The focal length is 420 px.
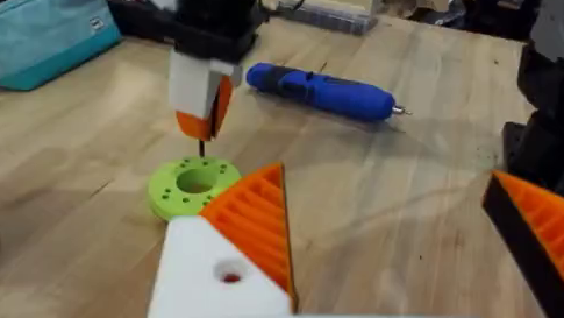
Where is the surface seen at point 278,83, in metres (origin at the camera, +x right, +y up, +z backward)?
(-0.004, 0.102, -0.575)

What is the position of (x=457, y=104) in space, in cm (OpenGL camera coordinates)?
(25.7, 8.0, -61.7)

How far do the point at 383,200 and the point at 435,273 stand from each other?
94mm

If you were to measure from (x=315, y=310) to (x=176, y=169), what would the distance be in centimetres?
19.3

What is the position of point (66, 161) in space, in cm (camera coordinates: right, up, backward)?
(-22.6, -0.3, -44.9)

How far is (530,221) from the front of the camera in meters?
0.187

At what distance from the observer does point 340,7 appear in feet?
2.720

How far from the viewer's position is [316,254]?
36.6cm

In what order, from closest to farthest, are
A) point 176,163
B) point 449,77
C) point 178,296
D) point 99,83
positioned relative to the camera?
1. point 178,296
2. point 176,163
3. point 99,83
4. point 449,77

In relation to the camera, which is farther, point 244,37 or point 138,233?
point 138,233

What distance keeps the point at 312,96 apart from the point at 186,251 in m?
0.436

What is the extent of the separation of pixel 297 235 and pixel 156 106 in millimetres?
281

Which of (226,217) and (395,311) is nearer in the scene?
(226,217)

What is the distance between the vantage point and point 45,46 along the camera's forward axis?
0.580 m

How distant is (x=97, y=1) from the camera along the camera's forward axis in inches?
25.76

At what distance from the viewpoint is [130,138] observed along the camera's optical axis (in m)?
0.491

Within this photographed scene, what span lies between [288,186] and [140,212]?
14.7cm

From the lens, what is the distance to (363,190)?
17.39 inches

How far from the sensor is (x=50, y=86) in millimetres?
577

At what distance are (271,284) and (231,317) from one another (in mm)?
26

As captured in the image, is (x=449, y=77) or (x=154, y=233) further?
(x=449, y=77)

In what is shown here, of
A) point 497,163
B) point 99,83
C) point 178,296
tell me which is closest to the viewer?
point 178,296

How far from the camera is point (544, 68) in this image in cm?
39.2
